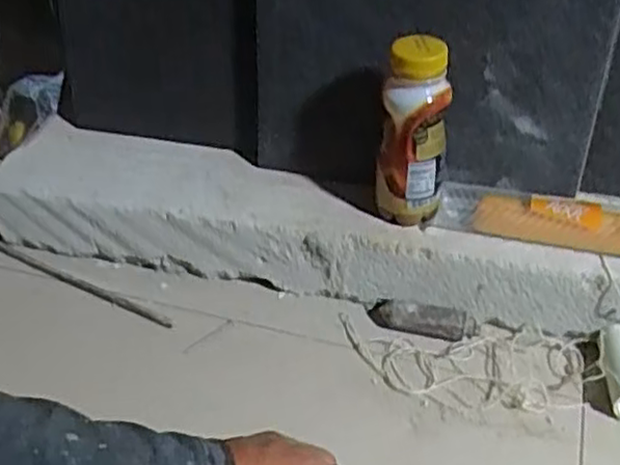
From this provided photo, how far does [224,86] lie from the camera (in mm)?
856

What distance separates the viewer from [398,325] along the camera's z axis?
57.8 cm

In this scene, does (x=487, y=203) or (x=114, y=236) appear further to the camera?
(x=114, y=236)

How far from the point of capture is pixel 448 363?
55.4cm

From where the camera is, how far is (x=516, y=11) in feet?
1.666

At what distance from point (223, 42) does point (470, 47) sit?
33.2 cm

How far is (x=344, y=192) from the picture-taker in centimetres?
62.3

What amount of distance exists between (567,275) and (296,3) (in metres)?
0.287

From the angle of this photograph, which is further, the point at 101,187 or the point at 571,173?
the point at 101,187

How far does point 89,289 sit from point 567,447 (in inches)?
16.28

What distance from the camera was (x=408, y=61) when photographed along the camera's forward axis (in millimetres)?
490

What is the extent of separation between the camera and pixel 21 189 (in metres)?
0.622

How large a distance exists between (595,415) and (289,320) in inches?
9.75

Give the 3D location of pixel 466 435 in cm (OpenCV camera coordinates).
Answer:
(11.3, 14.6, 51.1)

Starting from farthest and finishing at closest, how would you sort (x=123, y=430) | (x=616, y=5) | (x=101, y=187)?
(x=101, y=187) > (x=616, y=5) > (x=123, y=430)

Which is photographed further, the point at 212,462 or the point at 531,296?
the point at 531,296

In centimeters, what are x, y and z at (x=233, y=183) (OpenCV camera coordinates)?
(-6.8, -4.4, 63.4)

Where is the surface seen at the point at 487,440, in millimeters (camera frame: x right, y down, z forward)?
(126, 148, 506)

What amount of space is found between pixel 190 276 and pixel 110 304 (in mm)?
74

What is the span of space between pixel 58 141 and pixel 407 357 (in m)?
0.391

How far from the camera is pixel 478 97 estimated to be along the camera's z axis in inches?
22.03

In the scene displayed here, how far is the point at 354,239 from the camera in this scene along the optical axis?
56.6 cm

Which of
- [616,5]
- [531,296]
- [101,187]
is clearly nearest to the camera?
[616,5]
